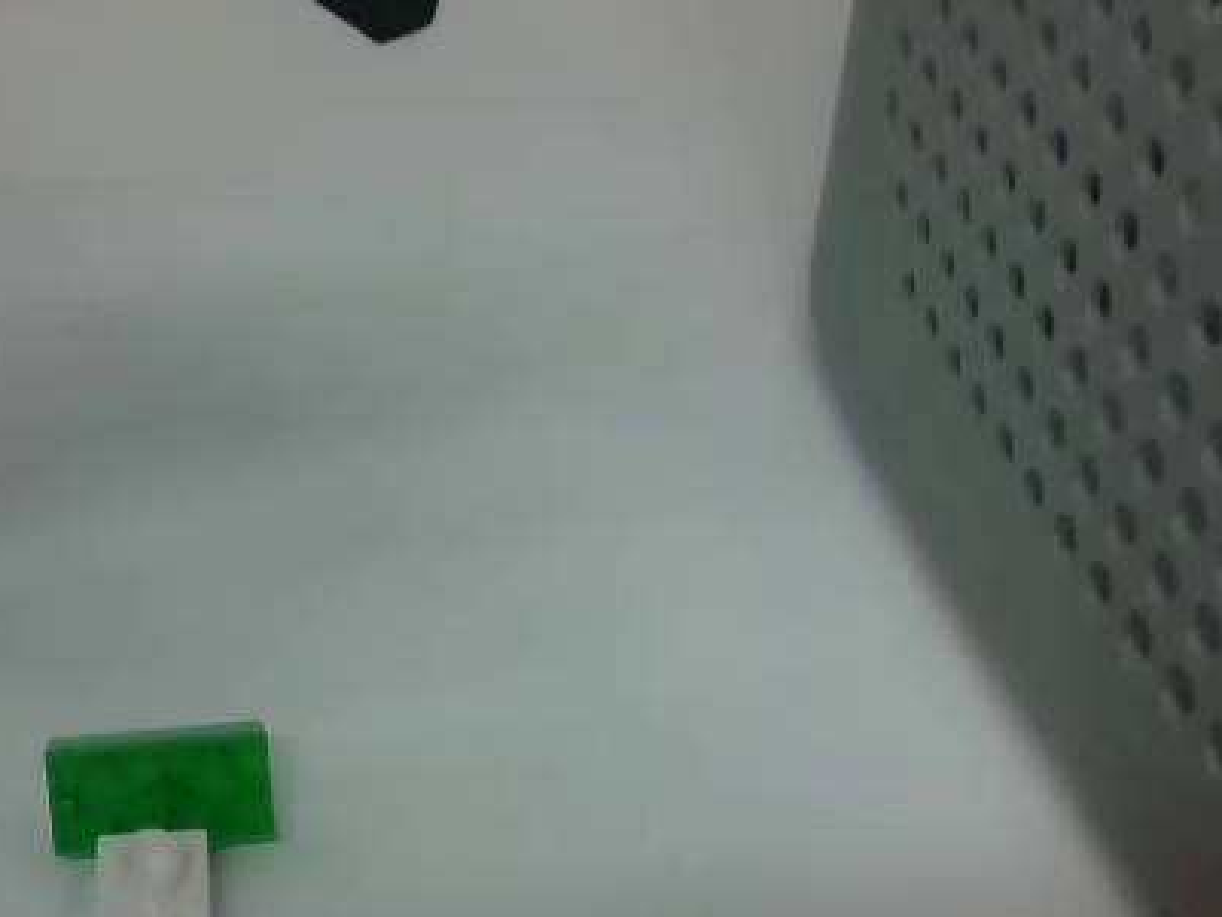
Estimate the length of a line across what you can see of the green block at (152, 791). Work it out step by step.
Real size ~ 3.1 cm
Edge pixels: (50, 800), (272, 782)
Size in pixels = sqrt((272 - 50)**2 + (800 - 782)**2) = 223 px
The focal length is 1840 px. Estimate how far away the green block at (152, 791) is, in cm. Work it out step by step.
Depth = focal length * real size / size in pixels = 1840 * 3.1 / 223 = 25.6 cm
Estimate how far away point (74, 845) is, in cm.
26.1
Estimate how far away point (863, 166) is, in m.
0.303
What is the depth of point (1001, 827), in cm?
26.8
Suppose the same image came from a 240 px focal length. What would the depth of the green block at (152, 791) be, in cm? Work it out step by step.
Depth = focal length * real size / size in pixels = 240 * 3.1 / 223 = 3.3 cm
